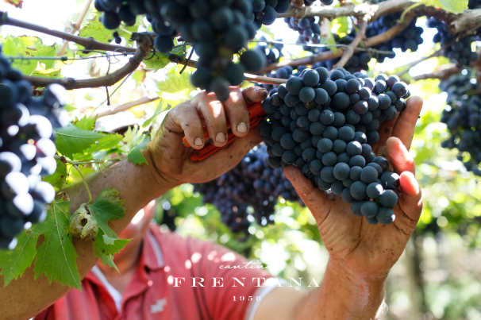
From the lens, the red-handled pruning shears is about 42.9 cm away.
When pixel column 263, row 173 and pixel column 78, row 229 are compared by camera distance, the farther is pixel column 263, row 173.
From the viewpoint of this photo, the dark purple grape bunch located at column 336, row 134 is 37.4 cm away.
